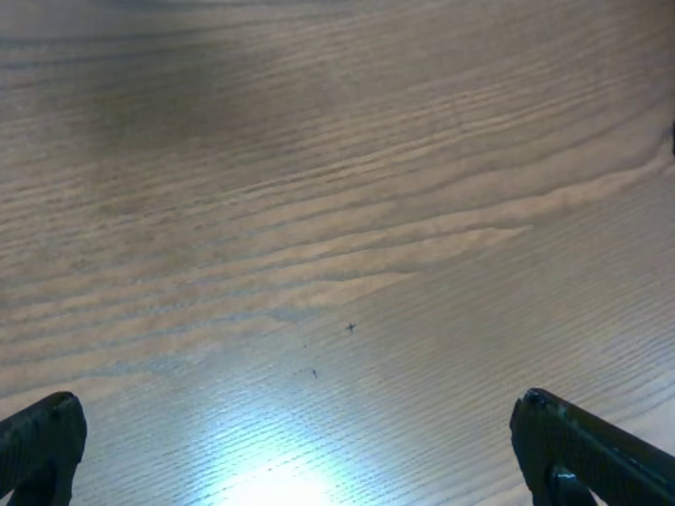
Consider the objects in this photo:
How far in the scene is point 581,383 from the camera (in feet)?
1.177

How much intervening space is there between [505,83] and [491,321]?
7.18 inches

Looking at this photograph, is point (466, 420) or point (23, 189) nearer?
point (23, 189)

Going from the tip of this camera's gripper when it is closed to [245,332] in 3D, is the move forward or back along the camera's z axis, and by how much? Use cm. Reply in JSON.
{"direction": "forward", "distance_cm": 19.2}

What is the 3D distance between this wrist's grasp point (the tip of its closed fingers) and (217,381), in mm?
201

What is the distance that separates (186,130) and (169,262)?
0.086 metres

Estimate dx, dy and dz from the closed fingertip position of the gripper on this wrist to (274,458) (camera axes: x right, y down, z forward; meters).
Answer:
(-0.031, 0.096, 0.190)

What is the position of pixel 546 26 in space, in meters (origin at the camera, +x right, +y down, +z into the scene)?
(0.167, -0.183, 0.379)

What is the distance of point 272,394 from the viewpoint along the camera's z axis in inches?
11.34

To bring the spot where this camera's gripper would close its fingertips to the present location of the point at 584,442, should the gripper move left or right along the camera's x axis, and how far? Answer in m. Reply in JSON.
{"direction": "right", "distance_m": 0.049}

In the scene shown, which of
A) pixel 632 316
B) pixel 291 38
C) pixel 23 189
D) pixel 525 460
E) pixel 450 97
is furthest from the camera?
pixel 632 316

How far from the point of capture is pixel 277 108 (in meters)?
0.306

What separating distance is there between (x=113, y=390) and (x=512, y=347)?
0.273 metres

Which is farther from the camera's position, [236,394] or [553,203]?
[553,203]

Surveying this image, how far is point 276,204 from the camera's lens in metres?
0.300

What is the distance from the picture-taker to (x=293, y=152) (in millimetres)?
306

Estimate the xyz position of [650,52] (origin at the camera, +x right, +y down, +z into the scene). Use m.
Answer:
(0.265, -0.171, 0.408)

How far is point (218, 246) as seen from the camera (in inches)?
11.26

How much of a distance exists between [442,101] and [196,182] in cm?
18.9

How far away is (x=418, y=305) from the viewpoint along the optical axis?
0.324 meters

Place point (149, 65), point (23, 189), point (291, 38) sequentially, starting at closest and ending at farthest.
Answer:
point (23, 189) → point (149, 65) → point (291, 38)

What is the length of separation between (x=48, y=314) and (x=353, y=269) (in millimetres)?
190

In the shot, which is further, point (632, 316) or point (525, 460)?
point (632, 316)

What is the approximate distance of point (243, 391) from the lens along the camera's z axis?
28.3 centimetres

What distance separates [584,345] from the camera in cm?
36.3

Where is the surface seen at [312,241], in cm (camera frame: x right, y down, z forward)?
(-1.7, -0.8, 30.5)

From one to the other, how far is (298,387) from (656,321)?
296 mm
